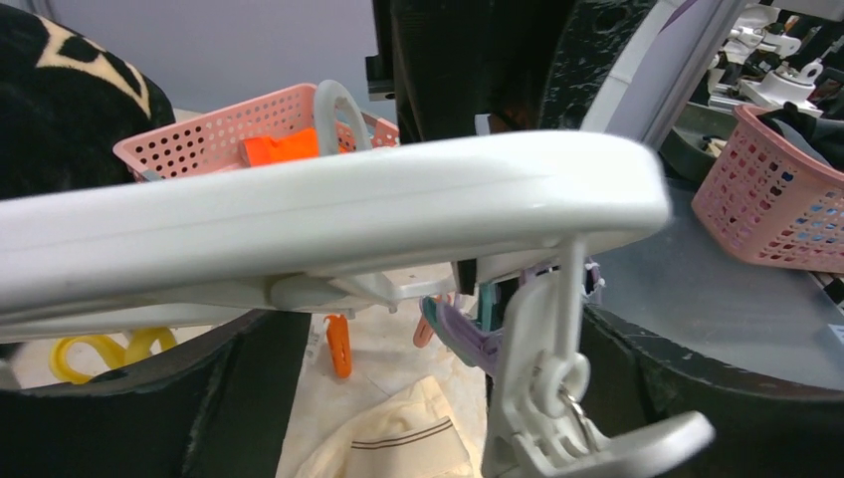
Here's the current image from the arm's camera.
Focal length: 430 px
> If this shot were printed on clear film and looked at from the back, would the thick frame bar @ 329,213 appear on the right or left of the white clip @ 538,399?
right
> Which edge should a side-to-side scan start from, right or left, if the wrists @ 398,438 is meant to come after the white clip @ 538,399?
right
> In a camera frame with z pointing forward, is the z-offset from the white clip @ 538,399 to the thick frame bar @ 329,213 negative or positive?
negative
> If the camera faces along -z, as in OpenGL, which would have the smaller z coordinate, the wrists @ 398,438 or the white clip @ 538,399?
the wrists
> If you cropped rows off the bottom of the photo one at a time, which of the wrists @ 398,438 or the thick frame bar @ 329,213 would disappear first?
the wrists
